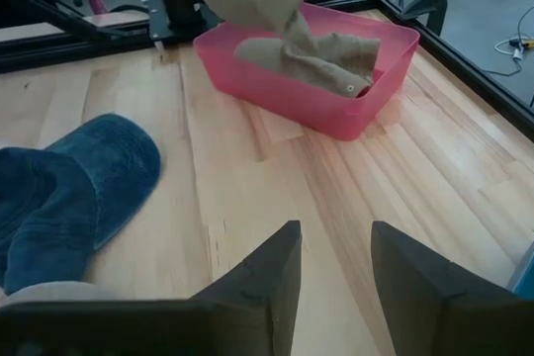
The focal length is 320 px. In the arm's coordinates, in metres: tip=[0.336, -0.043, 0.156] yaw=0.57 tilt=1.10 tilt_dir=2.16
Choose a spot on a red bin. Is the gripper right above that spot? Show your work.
Red bin: at (392, 73)
Where the gripper would land: below the picture
Error right in the picture ~ 0.082 m
Error up in the picture ~ 0.295 m
Picture right, in the arm's axes = (cos(yaw), sin(yaw)) = (cos(0.57), sin(0.57)) = (0.842, 0.540)
Picture up, in the arm's axes = (-sin(yaw), cos(yaw)) = (-0.540, 0.842)
Move = error right * picture right + error up * picture up = 0.082 * (0.842, 0.540) + 0.295 * (-0.540, 0.842) = (-0.090, 0.293) m
Target = tip + move = (0.336, -0.043) + (-0.090, 0.293) = (0.246, 0.250) m
Distance to move = sqrt((-0.090)**2 + 0.293**2) = 0.307 m
Lined up (within 0.02 m)? 0.307 >= 0.02, so no
